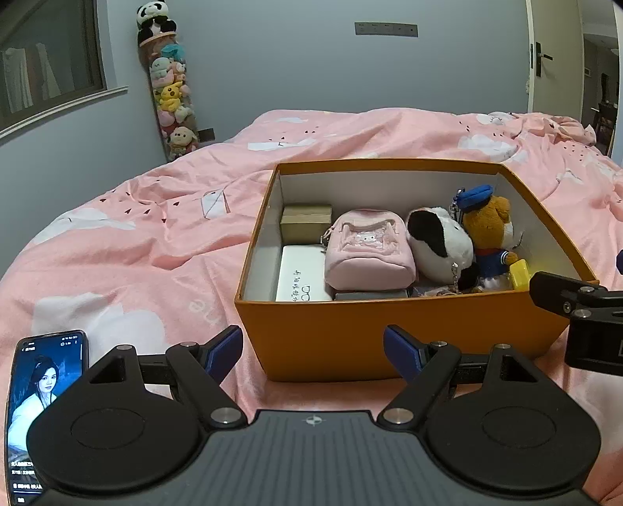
what is distance of the small tan box near (x=306, y=224) to the camera
About 34.2 centimetres.

what is distance of the open orange box near (x=351, y=332) to the camera
About 19.4 centimetres.

what is distance of the black-and-white plush near (x=440, y=242) to the camera
About 28.1 centimetres.

what is distance of the pink pouch near (x=369, y=249) to the camera
About 29.3 centimetres.

what is distance of the blue cap near (x=476, y=198) to the camera
About 28.0 centimetres.

what is distance of the yellow round case near (x=519, y=274) to the camera
About 24.3 centimetres.

Point (x=405, y=20) closer than 80 centimetres to the lens? (yes/no)
No.

How far back from the lens is the white case near (x=300, y=279)?
About 31.3 centimetres.

